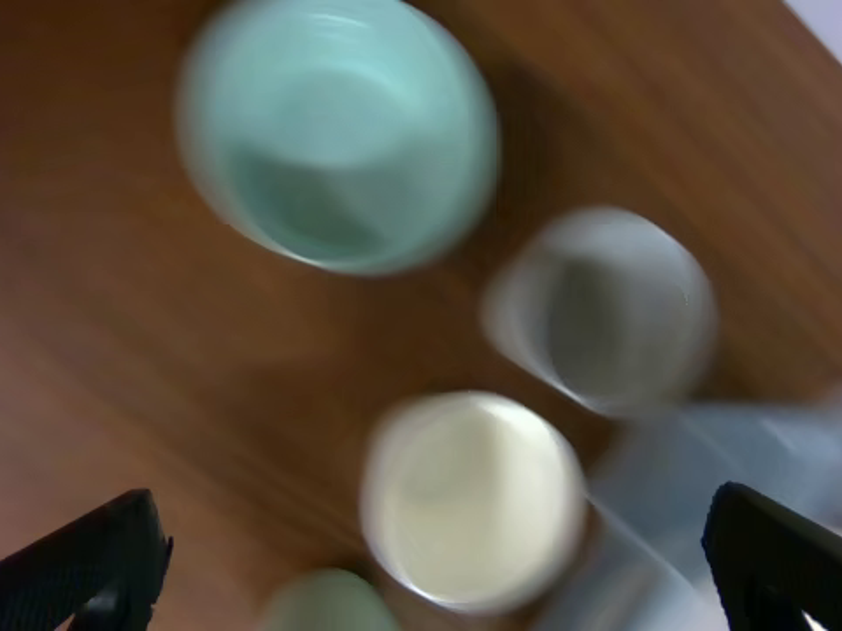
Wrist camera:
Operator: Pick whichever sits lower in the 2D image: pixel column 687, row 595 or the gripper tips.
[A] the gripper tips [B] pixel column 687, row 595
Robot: B
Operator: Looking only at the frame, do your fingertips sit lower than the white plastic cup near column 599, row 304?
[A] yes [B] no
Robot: A
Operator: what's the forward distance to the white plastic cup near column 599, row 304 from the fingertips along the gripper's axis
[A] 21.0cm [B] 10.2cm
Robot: A
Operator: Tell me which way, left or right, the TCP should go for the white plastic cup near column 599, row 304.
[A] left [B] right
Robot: B
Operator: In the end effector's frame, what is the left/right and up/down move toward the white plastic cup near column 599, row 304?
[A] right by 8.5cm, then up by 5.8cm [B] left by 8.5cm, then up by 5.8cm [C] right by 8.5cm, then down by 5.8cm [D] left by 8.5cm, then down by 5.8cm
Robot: C
